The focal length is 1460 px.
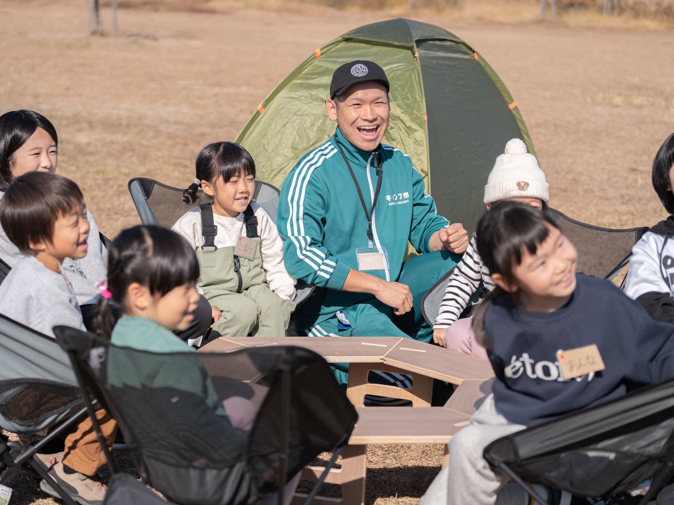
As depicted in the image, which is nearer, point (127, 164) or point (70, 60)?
point (127, 164)

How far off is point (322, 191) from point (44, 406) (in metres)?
2.53

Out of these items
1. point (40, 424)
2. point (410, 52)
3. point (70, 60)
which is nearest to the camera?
point (40, 424)

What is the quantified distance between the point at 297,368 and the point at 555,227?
97 cm

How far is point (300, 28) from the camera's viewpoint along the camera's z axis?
48648 mm

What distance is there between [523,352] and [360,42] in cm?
601

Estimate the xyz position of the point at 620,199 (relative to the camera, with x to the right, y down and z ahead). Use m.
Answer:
(2.80, -0.52, 14.44)

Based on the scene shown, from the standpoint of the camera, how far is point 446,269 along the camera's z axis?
6903 mm

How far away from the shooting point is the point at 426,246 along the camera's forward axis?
7187 millimetres

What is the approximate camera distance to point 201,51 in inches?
1458

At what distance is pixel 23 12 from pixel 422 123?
45.0 m

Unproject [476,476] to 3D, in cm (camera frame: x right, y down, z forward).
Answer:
(37, 60, 389)

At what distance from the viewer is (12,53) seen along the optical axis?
107 ft

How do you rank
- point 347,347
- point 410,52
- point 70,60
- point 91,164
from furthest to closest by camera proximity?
1. point 70,60
2. point 91,164
3. point 410,52
4. point 347,347

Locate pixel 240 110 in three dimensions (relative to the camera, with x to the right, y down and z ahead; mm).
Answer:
(-1512, -2229, 22895)

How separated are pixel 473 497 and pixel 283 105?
19.2ft

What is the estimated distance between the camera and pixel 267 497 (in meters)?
4.08

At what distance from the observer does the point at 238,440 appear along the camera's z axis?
139 inches

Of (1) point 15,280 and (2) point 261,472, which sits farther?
(1) point 15,280

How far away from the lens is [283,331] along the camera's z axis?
255 inches

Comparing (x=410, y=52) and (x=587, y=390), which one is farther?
(x=410, y=52)

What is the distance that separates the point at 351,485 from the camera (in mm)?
4778

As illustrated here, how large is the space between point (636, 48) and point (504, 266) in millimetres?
37818
